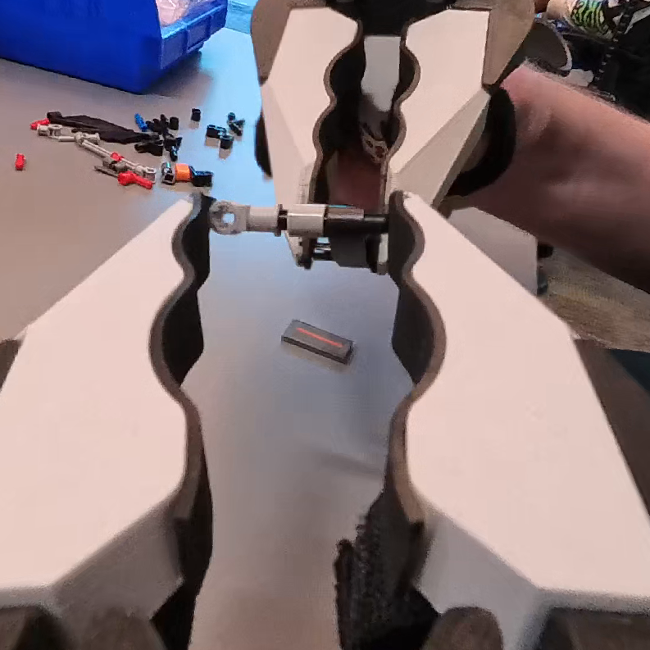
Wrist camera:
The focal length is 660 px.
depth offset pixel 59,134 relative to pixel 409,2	8.4 inches
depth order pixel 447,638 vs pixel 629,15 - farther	Pixel 629,15
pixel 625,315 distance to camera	76.3 inches
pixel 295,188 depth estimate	6.8 inches
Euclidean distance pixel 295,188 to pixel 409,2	3.7 inches
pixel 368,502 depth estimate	10.0 inches
